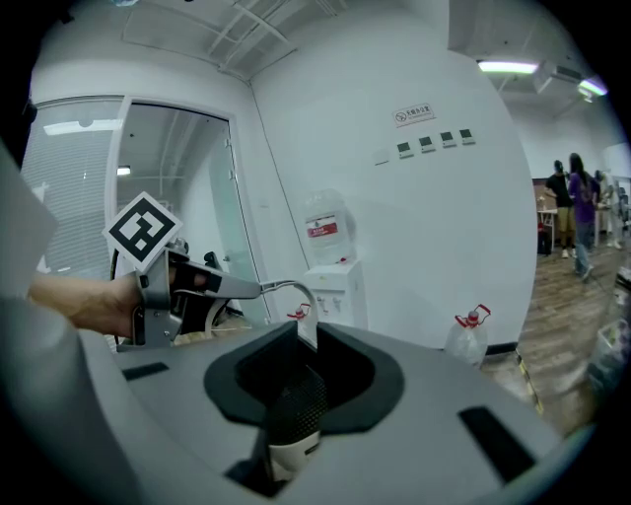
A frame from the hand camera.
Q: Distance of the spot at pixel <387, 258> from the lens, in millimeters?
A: 864 millimeters
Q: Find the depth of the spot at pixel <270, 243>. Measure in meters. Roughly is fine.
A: 1.24 meters
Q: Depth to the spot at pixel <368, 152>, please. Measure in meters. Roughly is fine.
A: 0.77 meters
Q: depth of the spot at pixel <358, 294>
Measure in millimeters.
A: 878 millimeters
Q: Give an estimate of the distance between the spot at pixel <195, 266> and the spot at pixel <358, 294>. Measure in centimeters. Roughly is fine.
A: 89 centimeters
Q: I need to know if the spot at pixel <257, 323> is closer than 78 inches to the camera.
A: yep
